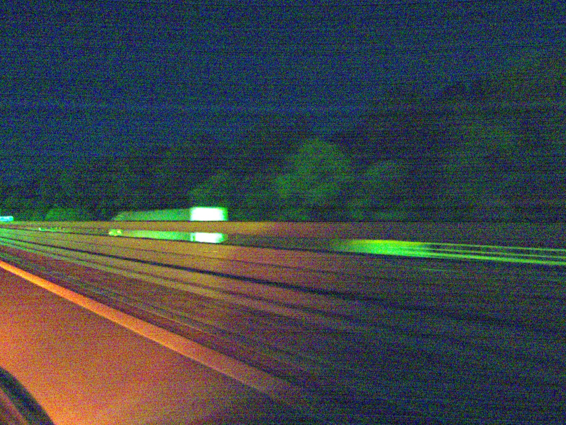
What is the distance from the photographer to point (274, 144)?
5335 centimetres

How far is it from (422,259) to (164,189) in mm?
81541

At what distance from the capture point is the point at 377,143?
142ft

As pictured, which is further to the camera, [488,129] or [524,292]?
[488,129]

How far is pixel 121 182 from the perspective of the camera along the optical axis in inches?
3071

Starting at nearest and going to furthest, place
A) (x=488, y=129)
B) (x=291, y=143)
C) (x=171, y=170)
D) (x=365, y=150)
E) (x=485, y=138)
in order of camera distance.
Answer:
1. (x=488, y=129)
2. (x=485, y=138)
3. (x=365, y=150)
4. (x=291, y=143)
5. (x=171, y=170)

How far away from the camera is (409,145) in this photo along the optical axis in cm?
4411

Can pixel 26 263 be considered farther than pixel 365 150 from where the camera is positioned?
No

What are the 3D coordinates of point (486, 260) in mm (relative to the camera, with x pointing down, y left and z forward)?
(328, -1446, 2462)

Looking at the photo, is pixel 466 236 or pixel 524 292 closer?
pixel 524 292

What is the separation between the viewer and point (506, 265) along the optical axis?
2338 millimetres

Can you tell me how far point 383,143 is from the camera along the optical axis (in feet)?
136

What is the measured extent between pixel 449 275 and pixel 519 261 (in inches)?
18.3

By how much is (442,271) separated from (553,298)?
68cm

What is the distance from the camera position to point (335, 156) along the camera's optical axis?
1484 inches

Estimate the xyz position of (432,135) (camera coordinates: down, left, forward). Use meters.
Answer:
(-8.94, -17.91, 41.82)

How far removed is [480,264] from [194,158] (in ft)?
218

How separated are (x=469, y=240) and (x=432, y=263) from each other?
1.09 feet

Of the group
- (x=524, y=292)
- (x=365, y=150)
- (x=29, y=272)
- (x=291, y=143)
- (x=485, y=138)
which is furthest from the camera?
(x=291, y=143)

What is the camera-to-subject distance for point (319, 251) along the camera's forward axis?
3.41 m

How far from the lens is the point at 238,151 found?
193 ft

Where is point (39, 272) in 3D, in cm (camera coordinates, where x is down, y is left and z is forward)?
(169, 708, 1049)

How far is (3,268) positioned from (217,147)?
62454 mm
